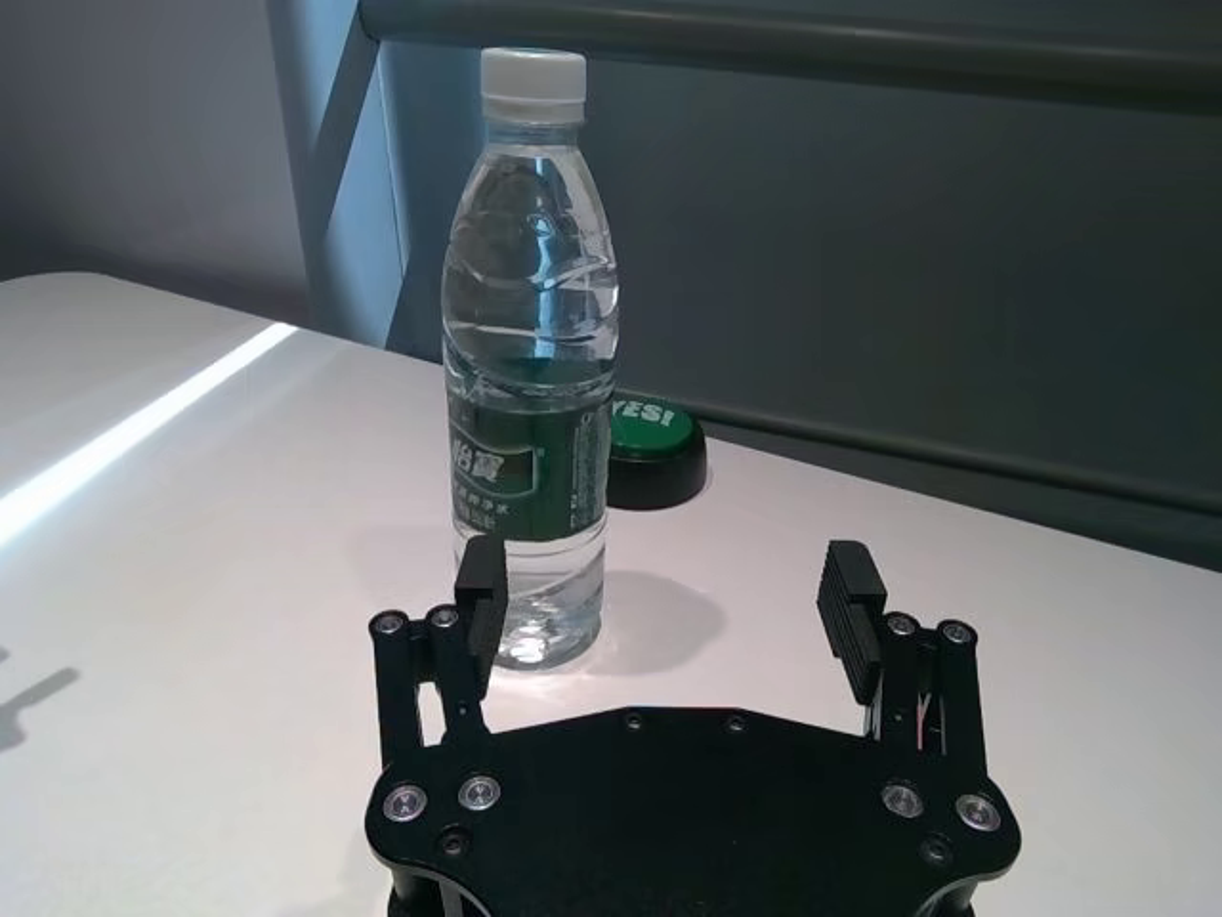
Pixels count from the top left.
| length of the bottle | 22.3 centimeters |
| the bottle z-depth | 24.4 centimeters |
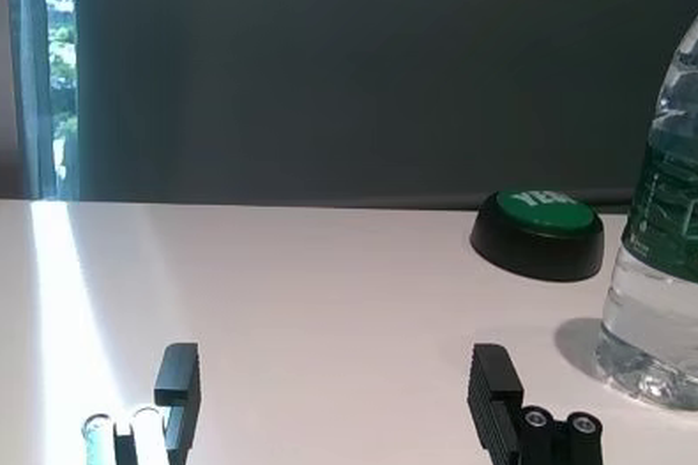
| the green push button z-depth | 44.1 centimeters |
